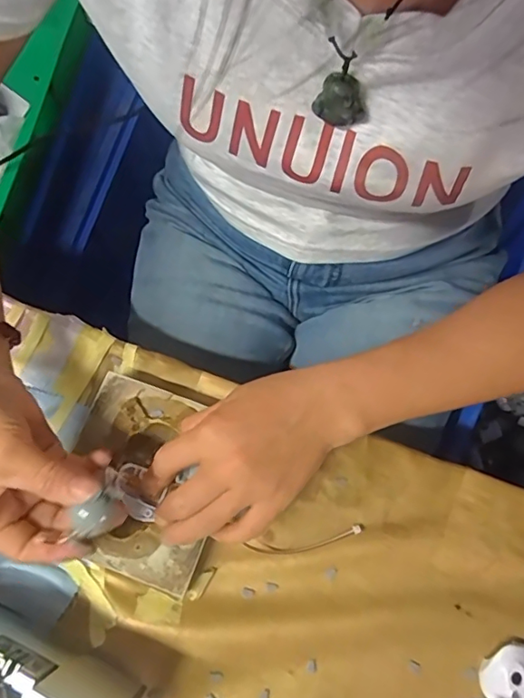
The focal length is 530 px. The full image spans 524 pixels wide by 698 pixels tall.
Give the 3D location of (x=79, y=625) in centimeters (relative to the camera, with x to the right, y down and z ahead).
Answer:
(-11.7, 17.8, 34.3)

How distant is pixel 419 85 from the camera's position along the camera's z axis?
25.4cm

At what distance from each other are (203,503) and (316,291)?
240 mm

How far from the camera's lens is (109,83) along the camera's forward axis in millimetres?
938

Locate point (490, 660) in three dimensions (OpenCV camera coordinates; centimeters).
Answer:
(14.4, 19.7, 33.6)

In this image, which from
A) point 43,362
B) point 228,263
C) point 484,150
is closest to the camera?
point 484,150

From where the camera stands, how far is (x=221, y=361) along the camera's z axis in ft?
1.567

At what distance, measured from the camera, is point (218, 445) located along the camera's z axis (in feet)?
0.951

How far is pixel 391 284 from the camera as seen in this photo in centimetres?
47.4

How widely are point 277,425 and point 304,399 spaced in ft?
0.072

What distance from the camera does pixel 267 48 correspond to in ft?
0.824

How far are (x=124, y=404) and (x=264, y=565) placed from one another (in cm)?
14.2

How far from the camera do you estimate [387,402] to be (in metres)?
0.309

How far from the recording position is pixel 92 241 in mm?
887

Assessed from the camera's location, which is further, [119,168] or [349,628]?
[119,168]

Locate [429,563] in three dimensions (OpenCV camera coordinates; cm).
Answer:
(11.1, 14.2, 35.3)

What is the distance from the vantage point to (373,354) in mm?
317

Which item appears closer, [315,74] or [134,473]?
[315,74]

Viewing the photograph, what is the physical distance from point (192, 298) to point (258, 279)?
66mm

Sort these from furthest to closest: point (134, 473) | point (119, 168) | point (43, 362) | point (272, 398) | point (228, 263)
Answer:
point (119, 168)
point (228, 263)
point (43, 362)
point (134, 473)
point (272, 398)

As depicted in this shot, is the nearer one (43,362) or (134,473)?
(134,473)

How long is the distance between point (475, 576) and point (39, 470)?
28.1 cm

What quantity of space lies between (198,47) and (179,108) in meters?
0.041
